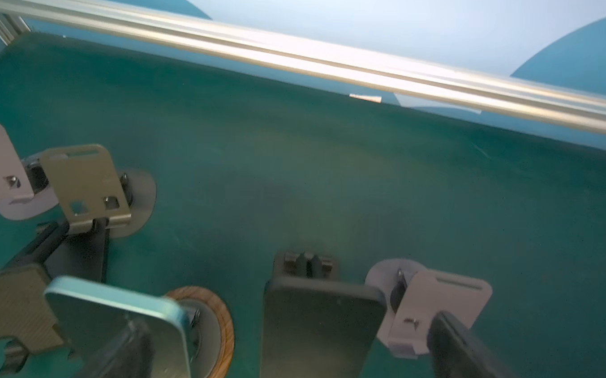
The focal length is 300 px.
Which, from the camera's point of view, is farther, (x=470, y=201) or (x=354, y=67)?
(x=470, y=201)

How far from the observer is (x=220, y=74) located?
0.446 m

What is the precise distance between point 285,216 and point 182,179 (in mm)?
133

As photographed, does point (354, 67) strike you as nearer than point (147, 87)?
Yes

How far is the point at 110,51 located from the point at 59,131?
0.154 m

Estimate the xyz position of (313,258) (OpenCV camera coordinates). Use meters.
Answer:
(0.009, 0.062, 0.307)

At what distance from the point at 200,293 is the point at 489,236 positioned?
323mm

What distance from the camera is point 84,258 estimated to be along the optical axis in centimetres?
30.4

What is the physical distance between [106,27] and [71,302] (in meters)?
0.370

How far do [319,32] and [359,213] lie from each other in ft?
0.727

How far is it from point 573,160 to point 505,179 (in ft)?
0.360

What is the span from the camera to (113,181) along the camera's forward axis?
0.276m

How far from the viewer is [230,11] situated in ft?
1.238

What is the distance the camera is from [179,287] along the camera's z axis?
0.309 metres

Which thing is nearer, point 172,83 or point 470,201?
point 470,201

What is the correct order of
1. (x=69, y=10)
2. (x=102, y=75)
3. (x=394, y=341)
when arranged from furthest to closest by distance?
(x=102, y=75) → (x=69, y=10) → (x=394, y=341)

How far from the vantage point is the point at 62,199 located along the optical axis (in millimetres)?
274

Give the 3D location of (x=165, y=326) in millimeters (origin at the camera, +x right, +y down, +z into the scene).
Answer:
(-66, 60, 146)

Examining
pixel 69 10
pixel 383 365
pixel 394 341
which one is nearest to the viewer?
pixel 394 341

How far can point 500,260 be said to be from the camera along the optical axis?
0.355m

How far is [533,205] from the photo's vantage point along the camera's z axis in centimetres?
39.0

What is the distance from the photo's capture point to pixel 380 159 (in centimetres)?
40.1

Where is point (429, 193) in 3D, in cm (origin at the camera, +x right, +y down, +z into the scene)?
(15.4, 0.3, 38.4)
